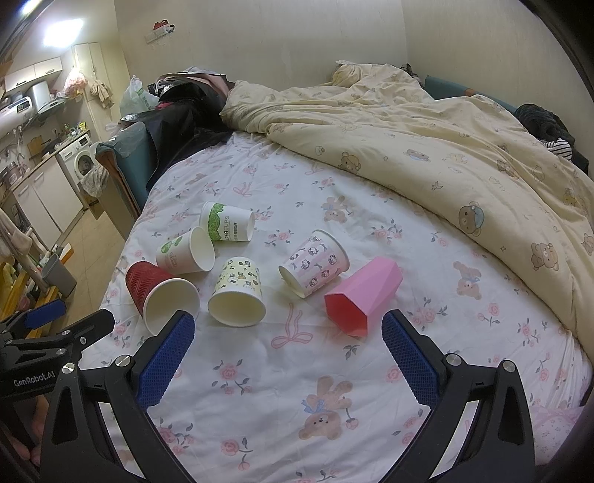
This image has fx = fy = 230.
Along the camera's viewing axis, the cream bear-print duvet located at (426, 156) is 14.9 inches out.
The pink kitten-print cup located at (316, 268) lies at roughly 10.6 inches from the camera.
From the camera's viewpoint, the closer of pixel (413, 276) and the red ribbed cup located at (156, 293) is the red ribbed cup located at (156, 293).
